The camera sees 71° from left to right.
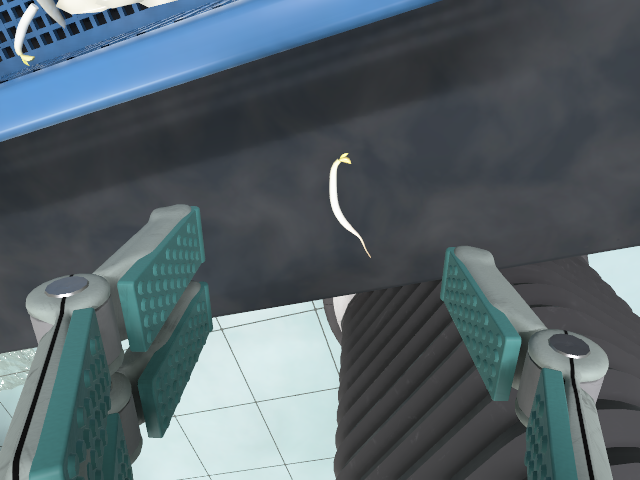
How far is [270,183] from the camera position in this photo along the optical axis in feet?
0.864

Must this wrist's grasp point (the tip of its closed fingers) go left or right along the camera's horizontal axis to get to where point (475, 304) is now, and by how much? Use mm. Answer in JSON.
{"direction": "right", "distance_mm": 38}

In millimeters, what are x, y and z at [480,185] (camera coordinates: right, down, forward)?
(90, -31, 254)

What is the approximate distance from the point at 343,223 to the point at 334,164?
3.6 centimetres

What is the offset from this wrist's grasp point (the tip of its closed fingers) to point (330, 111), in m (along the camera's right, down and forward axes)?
(0.004, -0.085, 0.111)

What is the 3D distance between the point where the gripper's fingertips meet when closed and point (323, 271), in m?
0.154

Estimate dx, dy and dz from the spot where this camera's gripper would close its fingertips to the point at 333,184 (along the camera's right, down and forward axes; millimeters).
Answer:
(6, -47, 124)

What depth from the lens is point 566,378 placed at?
3.42 inches

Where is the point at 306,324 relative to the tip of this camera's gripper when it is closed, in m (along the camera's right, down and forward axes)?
(-0.038, 0.212, 1.084)

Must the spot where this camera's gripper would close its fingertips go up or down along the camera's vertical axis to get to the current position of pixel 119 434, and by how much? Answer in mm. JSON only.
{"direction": "down", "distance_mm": 24}

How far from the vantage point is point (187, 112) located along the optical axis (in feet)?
0.820

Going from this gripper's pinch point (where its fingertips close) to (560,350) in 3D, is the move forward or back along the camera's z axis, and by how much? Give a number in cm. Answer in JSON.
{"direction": "back", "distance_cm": 4.1}

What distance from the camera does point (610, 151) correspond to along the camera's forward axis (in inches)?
9.45

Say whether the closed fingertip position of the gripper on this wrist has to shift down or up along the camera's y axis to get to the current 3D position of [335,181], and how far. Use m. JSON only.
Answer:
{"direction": "up", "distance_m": 0.049}

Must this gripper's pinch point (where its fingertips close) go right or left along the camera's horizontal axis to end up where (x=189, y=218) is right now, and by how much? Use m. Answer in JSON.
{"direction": "left", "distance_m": 0.038}

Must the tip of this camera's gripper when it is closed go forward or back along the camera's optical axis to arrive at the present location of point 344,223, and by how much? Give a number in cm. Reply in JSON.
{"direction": "forward", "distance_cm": 13.4}

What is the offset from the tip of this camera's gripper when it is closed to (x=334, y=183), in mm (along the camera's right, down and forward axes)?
(7, -48, 124)

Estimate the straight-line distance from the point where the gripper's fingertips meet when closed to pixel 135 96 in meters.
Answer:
0.082
